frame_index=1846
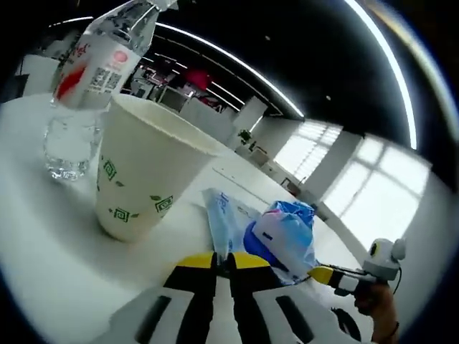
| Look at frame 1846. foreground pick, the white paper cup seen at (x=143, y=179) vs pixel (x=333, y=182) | the white paper cup seen at (x=143, y=179) |
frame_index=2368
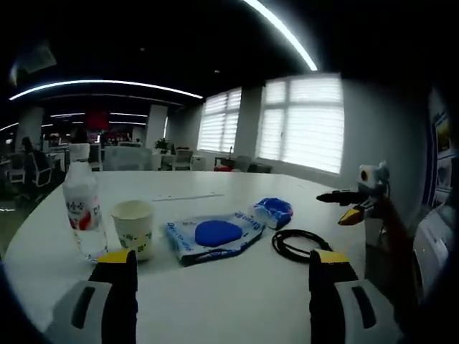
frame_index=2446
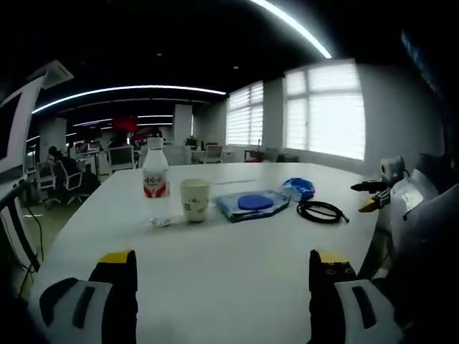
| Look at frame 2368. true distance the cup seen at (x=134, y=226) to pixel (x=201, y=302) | 0.4 ft |
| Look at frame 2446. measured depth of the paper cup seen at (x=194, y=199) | 1.0 ft |
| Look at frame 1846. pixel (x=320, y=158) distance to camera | 9.9 ft |
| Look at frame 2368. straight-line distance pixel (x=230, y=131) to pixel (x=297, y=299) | 12.0 ft |
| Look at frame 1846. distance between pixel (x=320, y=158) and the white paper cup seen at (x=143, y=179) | 12.1 ft |
